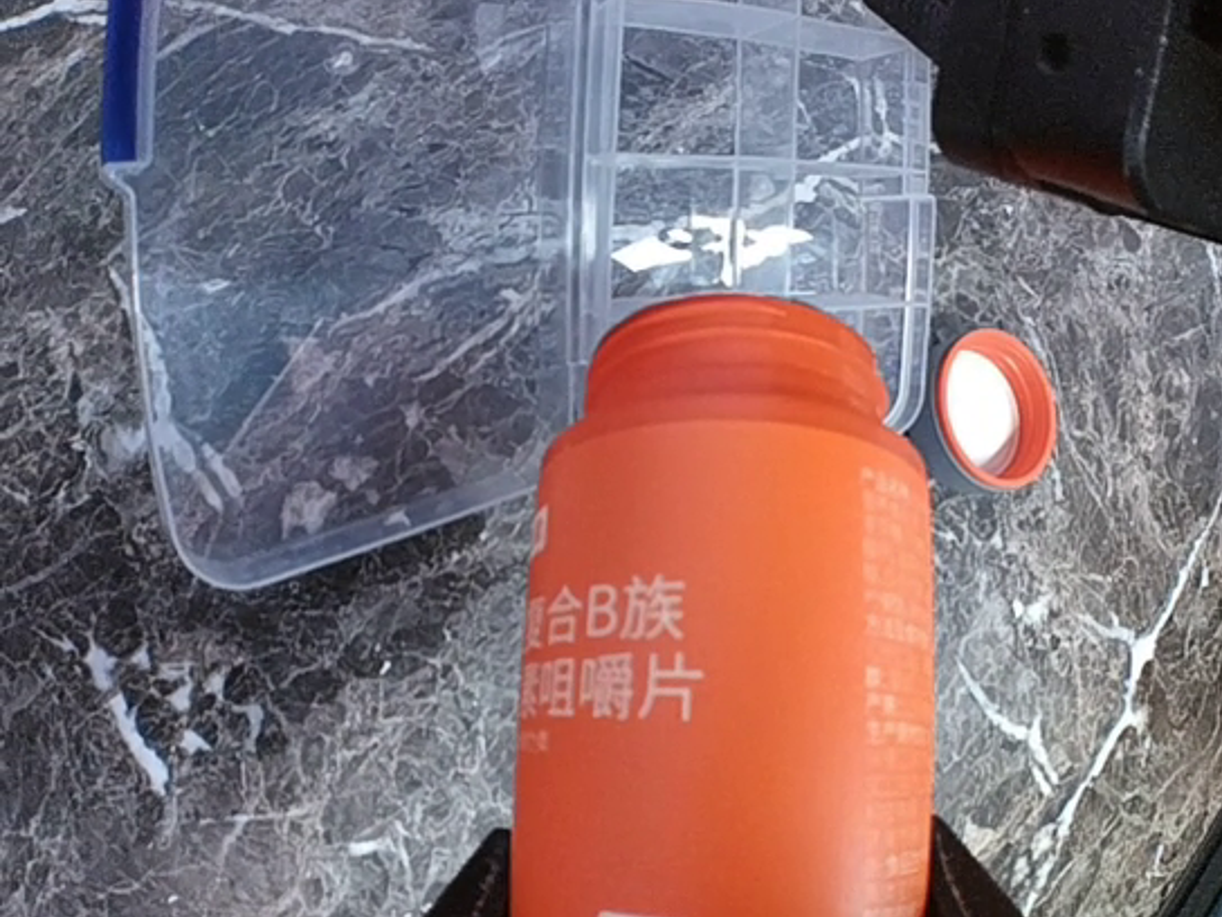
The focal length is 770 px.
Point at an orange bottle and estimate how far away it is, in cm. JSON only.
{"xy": [726, 799], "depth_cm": 6.4}
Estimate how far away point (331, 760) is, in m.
0.158
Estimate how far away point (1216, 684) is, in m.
0.282
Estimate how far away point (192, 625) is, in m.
0.151
